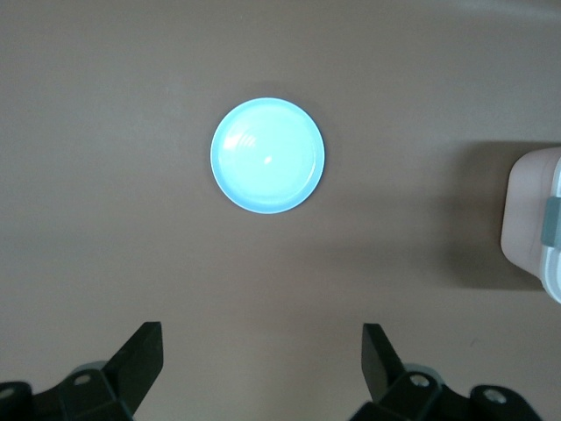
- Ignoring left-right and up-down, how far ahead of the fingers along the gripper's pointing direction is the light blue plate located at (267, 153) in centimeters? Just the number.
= 41.2
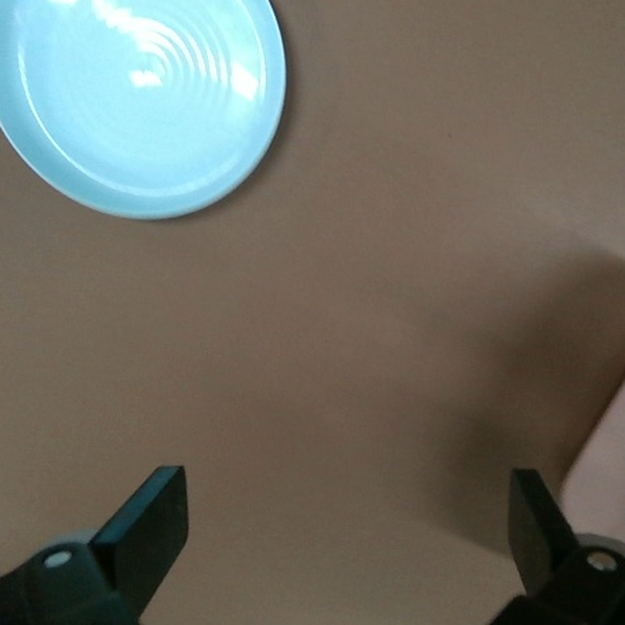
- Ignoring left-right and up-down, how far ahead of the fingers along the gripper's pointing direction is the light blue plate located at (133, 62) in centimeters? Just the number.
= 20.1
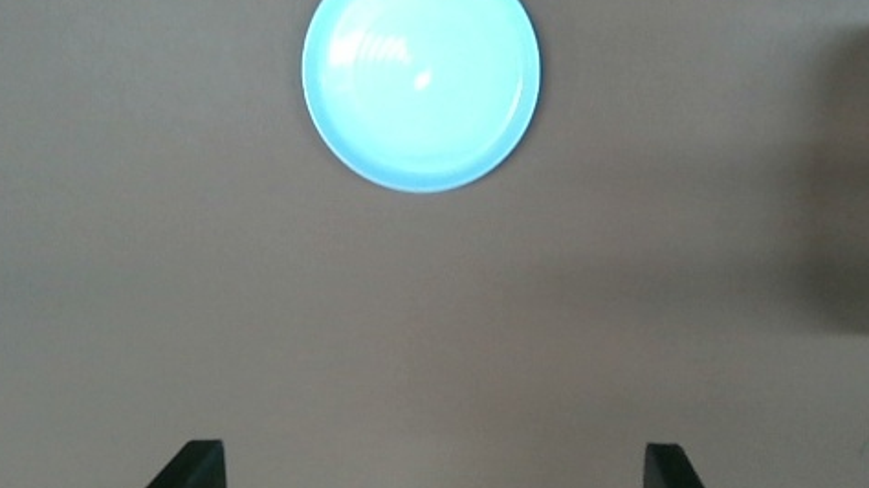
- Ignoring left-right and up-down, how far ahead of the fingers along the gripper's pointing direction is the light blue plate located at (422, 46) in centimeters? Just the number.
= 41.3
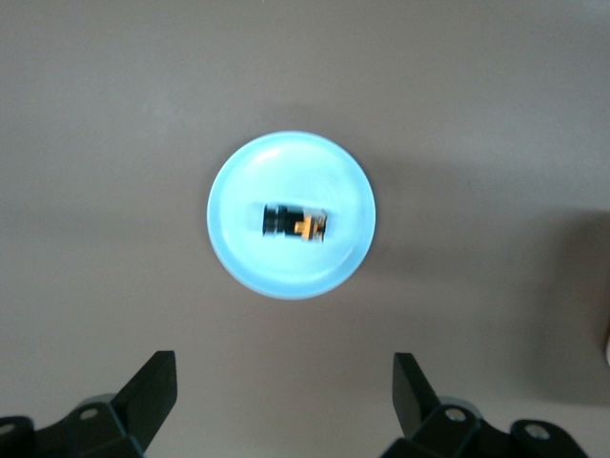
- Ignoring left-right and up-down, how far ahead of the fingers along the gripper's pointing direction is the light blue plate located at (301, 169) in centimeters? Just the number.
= 25.3
